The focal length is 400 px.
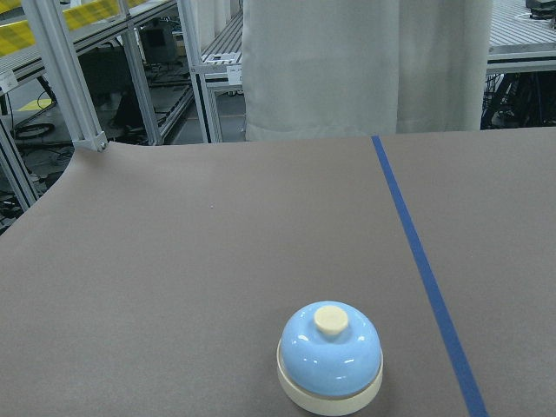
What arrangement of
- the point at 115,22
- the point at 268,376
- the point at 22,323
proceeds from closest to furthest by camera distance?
the point at 268,376 → the point at 22,323 → the point at 115,22

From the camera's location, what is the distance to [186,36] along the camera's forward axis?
1.077m

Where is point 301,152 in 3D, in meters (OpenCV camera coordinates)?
(0.033, -0.079, 0.551)

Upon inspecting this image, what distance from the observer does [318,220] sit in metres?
0.410

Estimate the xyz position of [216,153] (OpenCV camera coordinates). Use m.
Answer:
(-0.087, -0.081, 0.576)

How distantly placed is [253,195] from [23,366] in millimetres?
269

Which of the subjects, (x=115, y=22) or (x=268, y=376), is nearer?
(x=268, y=376)

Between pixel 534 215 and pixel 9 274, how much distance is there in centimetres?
50.2

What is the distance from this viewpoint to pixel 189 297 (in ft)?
1.097

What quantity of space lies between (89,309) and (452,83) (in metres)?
0.932

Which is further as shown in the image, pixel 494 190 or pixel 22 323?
pixel 494 190

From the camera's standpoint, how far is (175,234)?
0.413 m

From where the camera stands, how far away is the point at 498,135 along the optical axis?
0.529 m

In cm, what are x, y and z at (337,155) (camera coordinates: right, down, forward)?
(7.8, -7.1, 53.0)

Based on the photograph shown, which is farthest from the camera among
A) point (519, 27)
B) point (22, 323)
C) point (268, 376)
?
point (519, 27)

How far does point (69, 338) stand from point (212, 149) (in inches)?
13.41

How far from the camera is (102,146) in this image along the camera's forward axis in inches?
22.91

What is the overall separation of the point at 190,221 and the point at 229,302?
0.137 m

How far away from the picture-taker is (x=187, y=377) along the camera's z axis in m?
0.270

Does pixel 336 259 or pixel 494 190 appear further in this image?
pixel 494 190

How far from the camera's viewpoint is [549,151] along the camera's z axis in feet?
1.588

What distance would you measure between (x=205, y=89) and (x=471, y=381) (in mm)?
1045

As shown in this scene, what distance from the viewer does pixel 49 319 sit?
0.328 metres
